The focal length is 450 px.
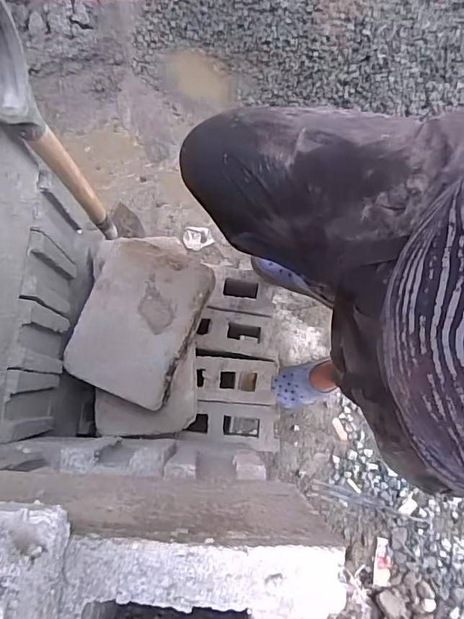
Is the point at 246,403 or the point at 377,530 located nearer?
the point at 246,403

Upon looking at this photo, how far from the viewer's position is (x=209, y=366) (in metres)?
1.007

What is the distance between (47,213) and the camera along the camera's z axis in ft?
2.308

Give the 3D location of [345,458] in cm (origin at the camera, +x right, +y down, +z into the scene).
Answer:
(32.9, 43.1, 131.8)

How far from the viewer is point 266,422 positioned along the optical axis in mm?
997

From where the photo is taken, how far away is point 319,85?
4.873 feet

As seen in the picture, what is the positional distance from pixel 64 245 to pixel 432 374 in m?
0.623

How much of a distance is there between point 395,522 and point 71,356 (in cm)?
99.3

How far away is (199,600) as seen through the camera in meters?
0.223

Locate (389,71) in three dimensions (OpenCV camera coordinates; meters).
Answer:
(0.506, -0.765, 1.461)

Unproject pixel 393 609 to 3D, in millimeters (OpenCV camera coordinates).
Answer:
(425, 789, 1196)

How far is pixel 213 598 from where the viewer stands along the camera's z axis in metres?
0.223

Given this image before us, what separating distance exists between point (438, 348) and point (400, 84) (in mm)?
1453

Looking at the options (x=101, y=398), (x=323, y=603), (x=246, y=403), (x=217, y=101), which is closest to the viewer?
(x=323, y=603)

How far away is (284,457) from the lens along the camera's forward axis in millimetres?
1322

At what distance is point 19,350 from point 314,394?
89.0 cm

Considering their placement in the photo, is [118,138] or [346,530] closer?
[346,530]

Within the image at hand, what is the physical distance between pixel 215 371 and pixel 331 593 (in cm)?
78.5

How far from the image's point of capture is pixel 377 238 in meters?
0.520

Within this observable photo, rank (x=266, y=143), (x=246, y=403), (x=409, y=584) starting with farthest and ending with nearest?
(x=409, y=584) → (x=246, y=403) → (x=266, y=143)

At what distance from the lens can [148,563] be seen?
0.737 feet

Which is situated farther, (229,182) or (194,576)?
(229,182)

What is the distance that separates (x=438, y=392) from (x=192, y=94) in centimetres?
151.8
